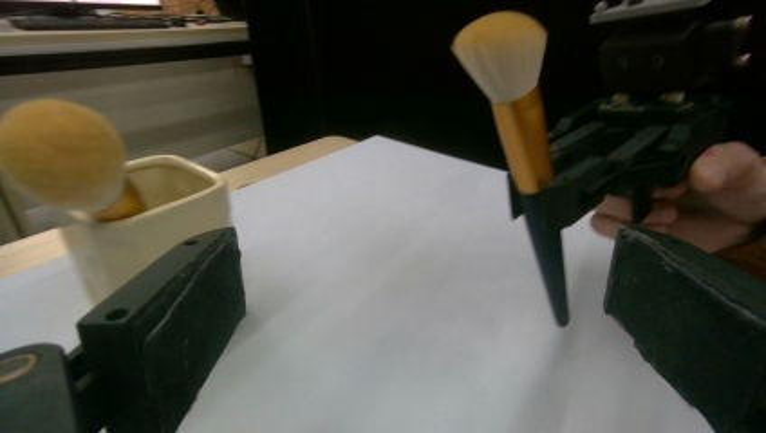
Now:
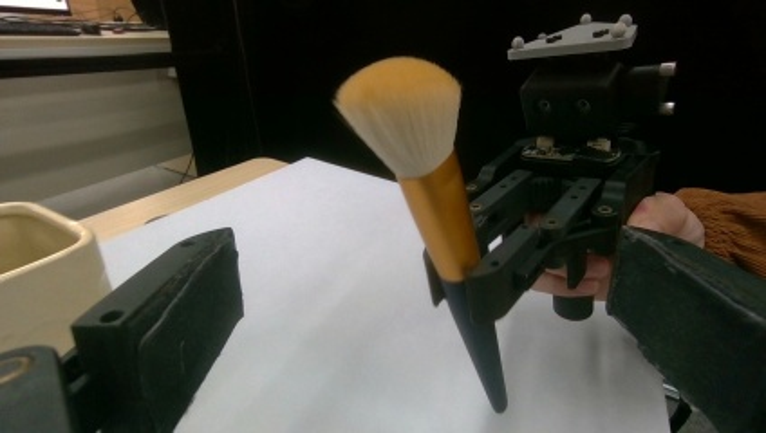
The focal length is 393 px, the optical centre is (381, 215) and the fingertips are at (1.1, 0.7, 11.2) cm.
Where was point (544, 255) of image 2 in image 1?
[609, 180]
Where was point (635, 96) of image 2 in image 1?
[709, 49]
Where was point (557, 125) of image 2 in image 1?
[633, 80]
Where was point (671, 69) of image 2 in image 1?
[745, 23]
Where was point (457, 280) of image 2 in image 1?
[533, 192]
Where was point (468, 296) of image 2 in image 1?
[542, 207]
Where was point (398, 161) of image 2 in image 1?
[495, 87]
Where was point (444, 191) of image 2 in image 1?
[528, 116]
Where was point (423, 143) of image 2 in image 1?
[515, 72]
